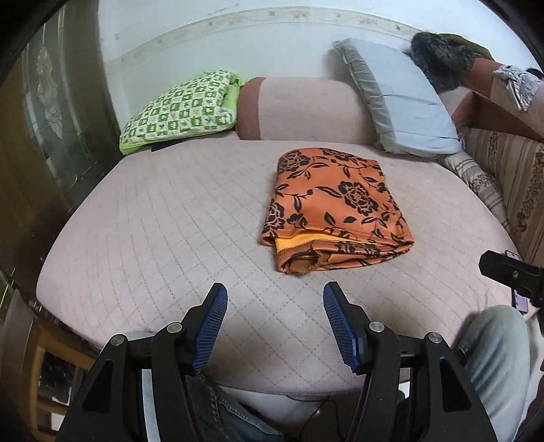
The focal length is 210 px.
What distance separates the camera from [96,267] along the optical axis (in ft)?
1.066

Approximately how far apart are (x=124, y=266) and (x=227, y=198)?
0.867 ft

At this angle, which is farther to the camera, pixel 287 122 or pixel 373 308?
pixel 287 122

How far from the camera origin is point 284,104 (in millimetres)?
677

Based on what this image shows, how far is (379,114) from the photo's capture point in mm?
557

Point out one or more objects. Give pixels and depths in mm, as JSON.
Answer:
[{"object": "orange garment", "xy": [335, 207], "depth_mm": 332}, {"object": "pink quilted bed", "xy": [153, 231], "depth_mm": 389}]

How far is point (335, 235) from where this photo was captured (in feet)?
0.998

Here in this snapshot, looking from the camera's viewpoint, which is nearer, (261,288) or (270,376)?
(270,376)

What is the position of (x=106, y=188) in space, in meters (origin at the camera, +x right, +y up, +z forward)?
(-0.612, 0.160, 0.566)

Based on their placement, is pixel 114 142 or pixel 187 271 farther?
pixel 114 142

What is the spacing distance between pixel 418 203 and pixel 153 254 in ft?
1.935

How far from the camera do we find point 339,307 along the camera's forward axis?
8.9 cm

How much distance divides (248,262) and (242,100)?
0.701 metres

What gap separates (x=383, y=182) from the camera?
0.368 m

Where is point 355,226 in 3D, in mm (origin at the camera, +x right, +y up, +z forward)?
(126, 9, 313)

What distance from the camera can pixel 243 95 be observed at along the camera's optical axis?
28.26 inches

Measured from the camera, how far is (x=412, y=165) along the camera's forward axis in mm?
563

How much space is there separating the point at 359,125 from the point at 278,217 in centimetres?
58.5
